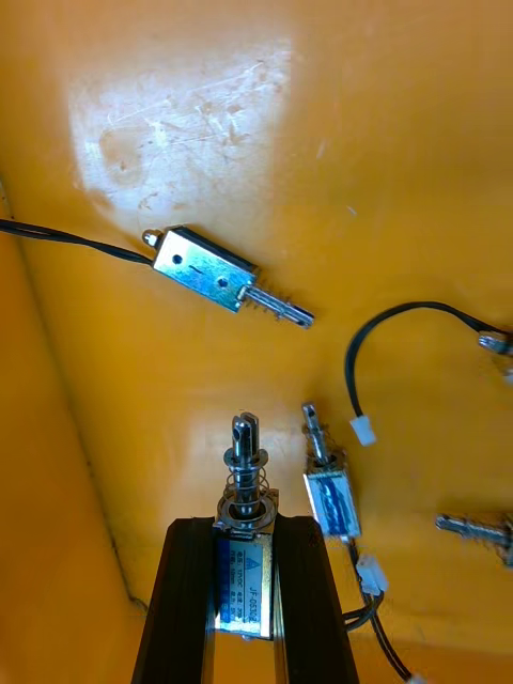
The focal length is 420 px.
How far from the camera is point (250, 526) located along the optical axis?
0.097 meters

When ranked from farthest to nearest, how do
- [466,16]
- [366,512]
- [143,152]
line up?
[366,512]
[143,152]
[466,16]

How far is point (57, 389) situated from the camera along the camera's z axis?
6.76 inches

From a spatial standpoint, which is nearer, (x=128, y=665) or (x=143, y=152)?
(x=143, y=152)

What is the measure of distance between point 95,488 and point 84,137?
0.488ft

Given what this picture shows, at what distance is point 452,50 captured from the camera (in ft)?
0.351

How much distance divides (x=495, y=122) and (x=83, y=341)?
0.152 m

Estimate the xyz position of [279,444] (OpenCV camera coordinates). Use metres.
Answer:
(0.013, 0.043, 0.162)

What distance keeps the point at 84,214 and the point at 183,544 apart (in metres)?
0.110

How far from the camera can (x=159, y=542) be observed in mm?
197

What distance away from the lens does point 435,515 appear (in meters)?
0.160

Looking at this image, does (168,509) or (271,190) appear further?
(168,509)

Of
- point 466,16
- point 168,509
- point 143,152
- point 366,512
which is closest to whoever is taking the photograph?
point 466,16

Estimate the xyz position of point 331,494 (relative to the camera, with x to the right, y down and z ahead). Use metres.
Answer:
(0.030, 0.058, 0.149)

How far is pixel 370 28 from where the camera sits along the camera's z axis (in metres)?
0.109

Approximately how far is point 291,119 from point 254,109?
11mm

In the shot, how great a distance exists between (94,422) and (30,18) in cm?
14.3

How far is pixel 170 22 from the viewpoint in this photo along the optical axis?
0.387ft

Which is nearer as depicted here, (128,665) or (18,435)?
(18,435)

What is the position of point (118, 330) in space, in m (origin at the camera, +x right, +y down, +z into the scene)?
(-0.048, 0.000, 0.159)

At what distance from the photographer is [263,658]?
193 millimetres

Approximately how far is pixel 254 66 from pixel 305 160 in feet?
0.096

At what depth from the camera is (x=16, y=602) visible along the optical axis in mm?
149
